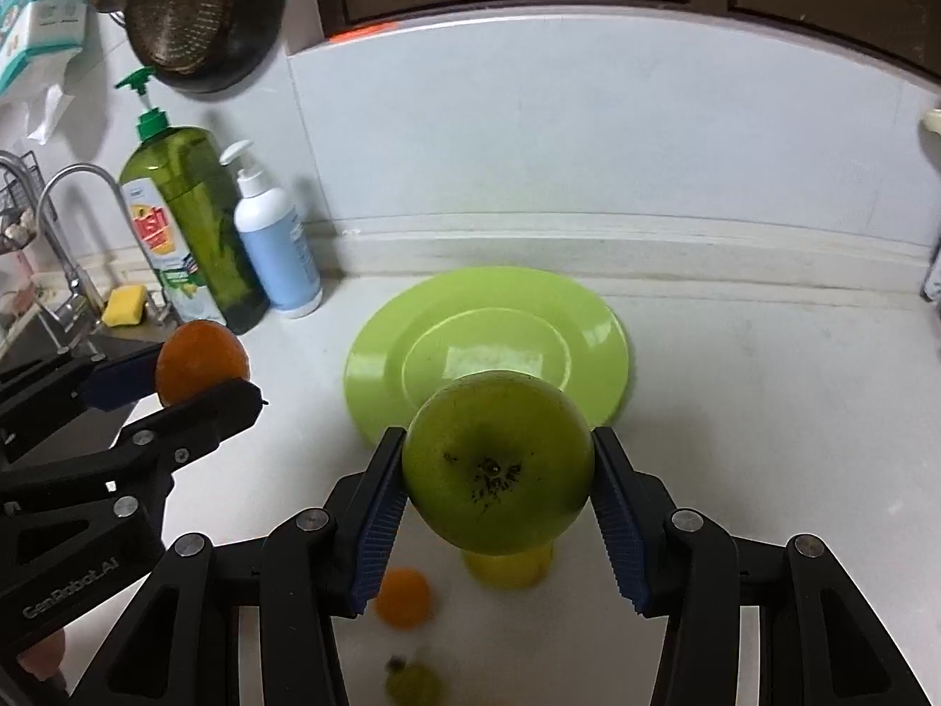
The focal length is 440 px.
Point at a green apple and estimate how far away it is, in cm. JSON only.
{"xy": [498, 459], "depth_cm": 9.4}
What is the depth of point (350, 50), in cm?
31.8
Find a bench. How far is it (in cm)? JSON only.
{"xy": [740, 371], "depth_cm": 31.7}
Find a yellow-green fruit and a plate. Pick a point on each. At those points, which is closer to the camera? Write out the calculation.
Yellow-green fruit: at (507, 569), depth ~ 19.1 cm
Plate: at (380, 371), depth ~ 33.6 cm
Depths: 19.1 < 33.6
Answer: yellow-green fruit
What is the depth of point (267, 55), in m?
0.32
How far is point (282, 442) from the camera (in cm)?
30.5
